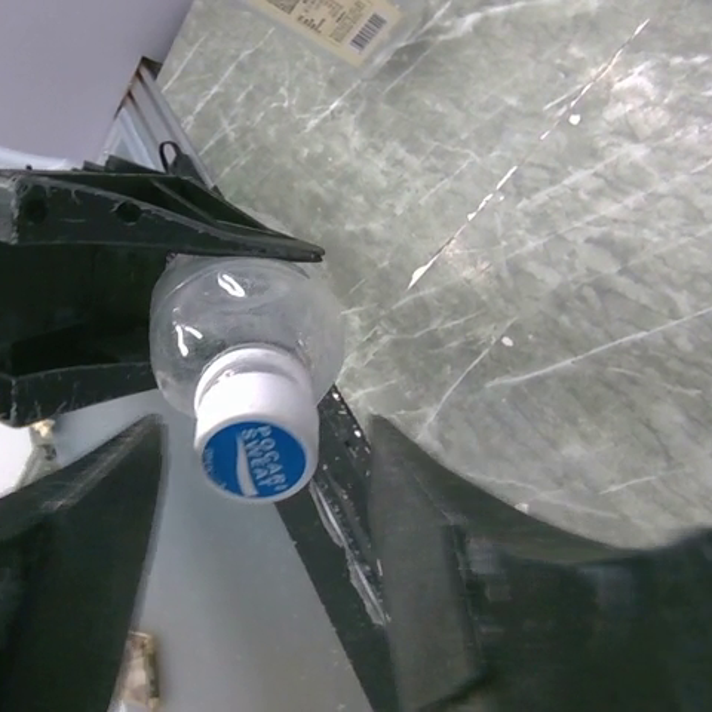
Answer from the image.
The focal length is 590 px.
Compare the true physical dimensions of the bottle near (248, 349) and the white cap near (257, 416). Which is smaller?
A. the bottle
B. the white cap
B
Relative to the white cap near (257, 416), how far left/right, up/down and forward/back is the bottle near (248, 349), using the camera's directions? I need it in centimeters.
0.3 centimetres to the left; 1.5 centimetres up; 2.2 centimetres forward.
